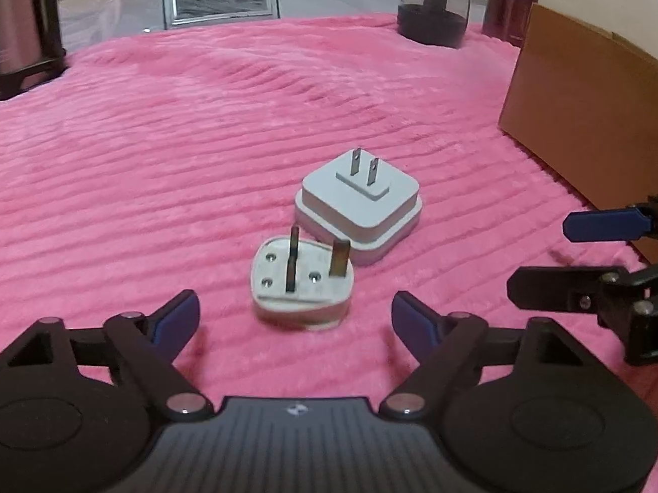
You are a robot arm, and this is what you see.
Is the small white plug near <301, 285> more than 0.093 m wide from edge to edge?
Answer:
no
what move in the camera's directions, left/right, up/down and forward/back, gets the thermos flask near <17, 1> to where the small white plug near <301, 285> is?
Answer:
right: 0.374 m, down: 0.308 m, back: 0.166 m
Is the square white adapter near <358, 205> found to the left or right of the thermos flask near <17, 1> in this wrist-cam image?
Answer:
right
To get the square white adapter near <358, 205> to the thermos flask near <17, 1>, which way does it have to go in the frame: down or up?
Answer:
up
